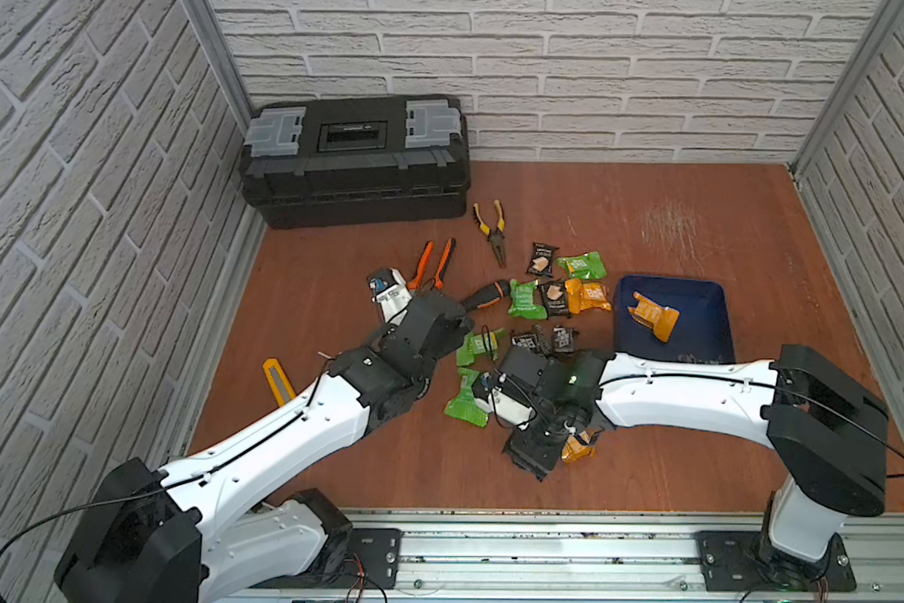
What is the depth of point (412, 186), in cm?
103.5
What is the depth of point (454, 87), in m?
1.12
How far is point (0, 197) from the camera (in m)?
0.60
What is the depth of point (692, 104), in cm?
115.8
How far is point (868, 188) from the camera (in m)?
1.05
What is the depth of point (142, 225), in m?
0.85
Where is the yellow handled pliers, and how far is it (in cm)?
(502, 221), 111.5 cm
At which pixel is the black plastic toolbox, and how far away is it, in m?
(340, 160), 0.989 m
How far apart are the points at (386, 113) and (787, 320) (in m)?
0.83
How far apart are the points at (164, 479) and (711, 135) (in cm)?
113.6
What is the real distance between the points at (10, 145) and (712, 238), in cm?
108.1
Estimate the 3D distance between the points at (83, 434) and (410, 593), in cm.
47.4
